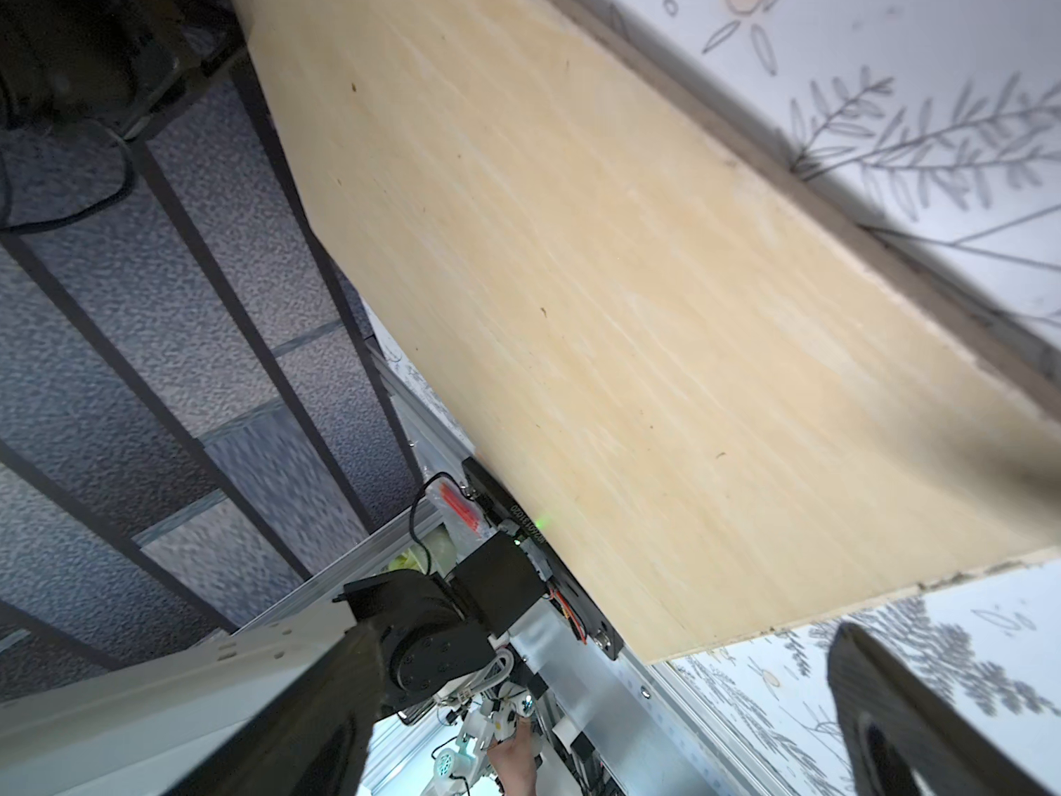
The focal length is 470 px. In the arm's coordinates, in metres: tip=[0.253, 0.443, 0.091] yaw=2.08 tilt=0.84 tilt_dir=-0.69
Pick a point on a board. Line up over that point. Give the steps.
Board: at (773, 447)
Going straight down, the gripper lands at: (794, 445)
Gap right in the image ≈ -0.005 m
Gap up in the image ≈ -0.005 m
Image right, in the arm's axes = (cos(yaw), sin(yaw)) = (cos(2.08), sin(2.08)) = (-0.487, 0.873)
Image up, in the arm's axes = (-sin(yaw), cos(yaw)) = (-0.873, -0.487)
Move = gap right · image right + gap up · image up = -0.005 · (-0.487, 0.873) + (-0.005) · (-0.873, -0.487) = (0.007, -0.002) m
Goal = tip + move = (0.253, 0.443) + (0.007, -0.002) = (0.260, 0.441) m
Distance to move = √(0.007² + (-0.002)²) = 0.007 m
Lined up to begin with (within 0.02 m)? 0.007 < 0.02, so yes
